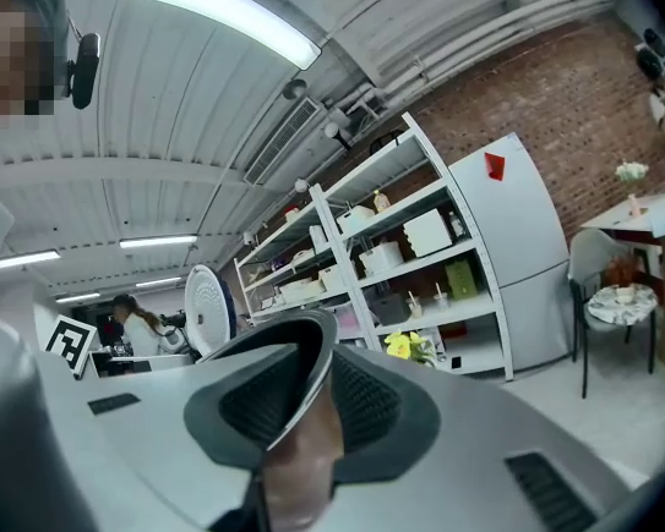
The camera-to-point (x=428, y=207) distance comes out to 1.5 m.
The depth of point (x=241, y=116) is 1.3 m.
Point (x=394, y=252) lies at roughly 1.6 m from the camera.
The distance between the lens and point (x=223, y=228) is 3.3 m.
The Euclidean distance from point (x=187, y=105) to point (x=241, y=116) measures 0.5 m.
